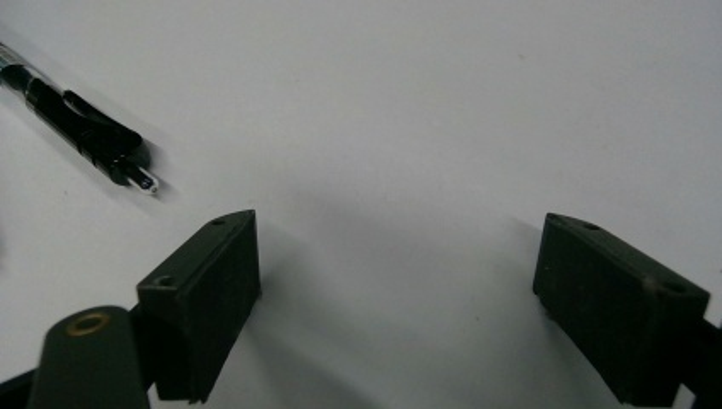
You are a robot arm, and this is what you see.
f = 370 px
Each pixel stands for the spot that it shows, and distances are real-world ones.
Operator: Please give distance of the spot at (87,190) from the spot at (627,324).
Robot: Best guess: 14.6 centimetres.
Operator: Say which is more distant from the camera: the spot at (419,46) or the spot at (627,324).
Robot: Looks like the spot at (419,46).
Operator: Next, the distance between the spot at (322,58) and the spot at (525,164).
Robot: I'd say 8.7 centimetres.
Operator: Which lies at a shorter distance from the camera: the spot at (525,164) or the spot at (322,58)?
Robot: Looks like the spot at (525,164).
Operator: From where the camera stands, is the spot at (87,190) or the spot at (436,63) closer?
Robot: The spot at (87,190), by the look of it.
